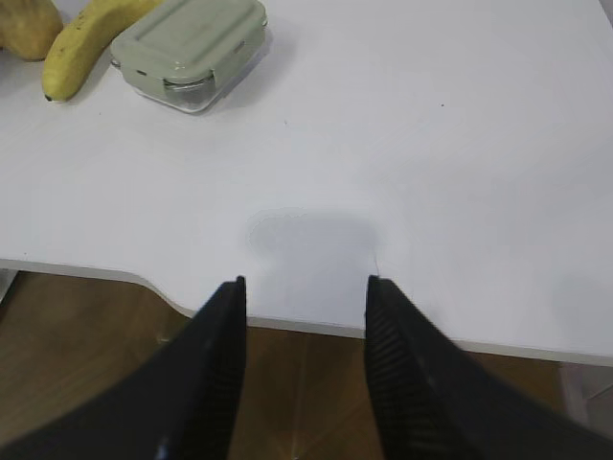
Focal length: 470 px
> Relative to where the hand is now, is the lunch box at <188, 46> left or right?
left
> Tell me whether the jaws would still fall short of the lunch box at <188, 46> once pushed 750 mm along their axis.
no
